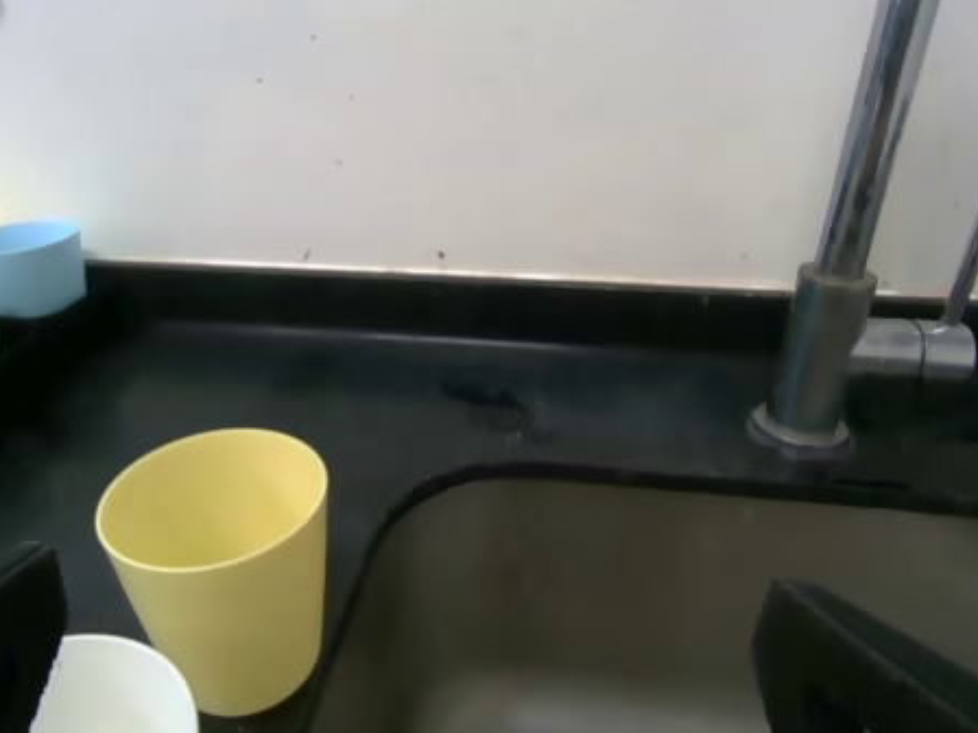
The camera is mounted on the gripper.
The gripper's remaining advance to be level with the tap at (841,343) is 259 mm.
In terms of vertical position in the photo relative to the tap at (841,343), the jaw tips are further down.
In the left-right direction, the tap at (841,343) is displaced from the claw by 218 mm to the right.
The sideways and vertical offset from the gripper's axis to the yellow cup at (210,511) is 81 mm to the left and 113 mm down.
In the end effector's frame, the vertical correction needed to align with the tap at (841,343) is 96 mm down.
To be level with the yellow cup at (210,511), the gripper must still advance 145 mm.
